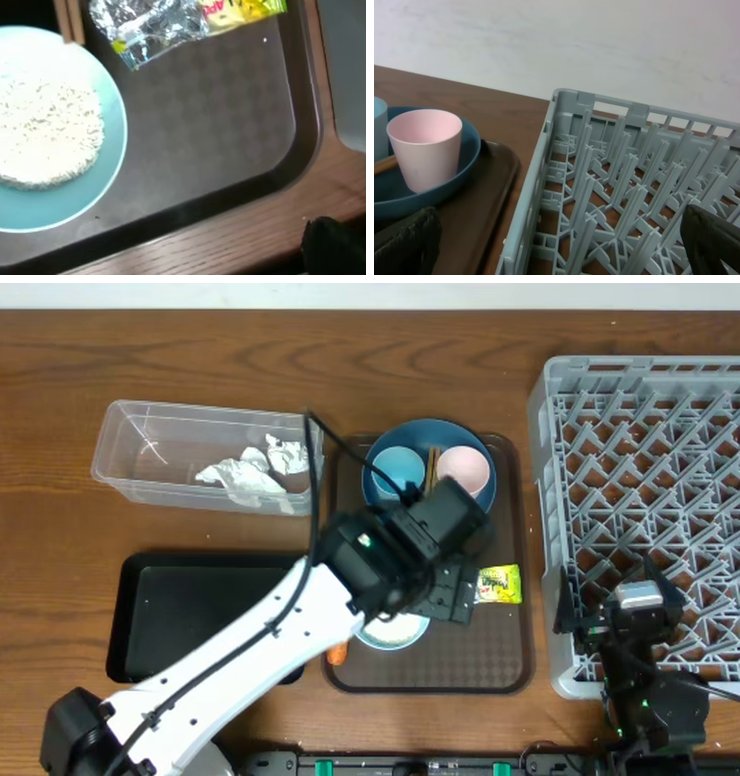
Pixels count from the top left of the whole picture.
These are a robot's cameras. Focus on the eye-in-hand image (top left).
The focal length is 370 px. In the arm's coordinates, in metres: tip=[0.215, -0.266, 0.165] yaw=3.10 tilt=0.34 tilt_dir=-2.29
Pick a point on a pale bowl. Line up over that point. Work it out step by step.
Pale bowl: pixel (16, 124)
Where the gripper would land: (85, 113)
Error right in the picture ≈ -0.044 m
Error up in the picture ≈ -0.006 m
Picture right, in the arm's axes = (cos(yaw), sin(yaw)) = (cos(3.10), sin(3.10)) = (-0.999, 0.042)
Picture up, in the arm's axes = (-sin(yaw), cos(yaw)) = (-0.042, -0.999)
Move = error right × picture right + error up × picture up = -0.044 × (-0.999, 0.042) + (-0.006) × (-0.042, -0.999) = (0.044, 0.004) m
New position = tip + move = (0.215, -0.266) + (0.044, 0.004) = (0.259, -0.262) m
Distance to move = √(0.044² + 0.004²) = 0.044 m
Already lined up (within 0.02 m)? 0.044 ≥ 0.02, so no
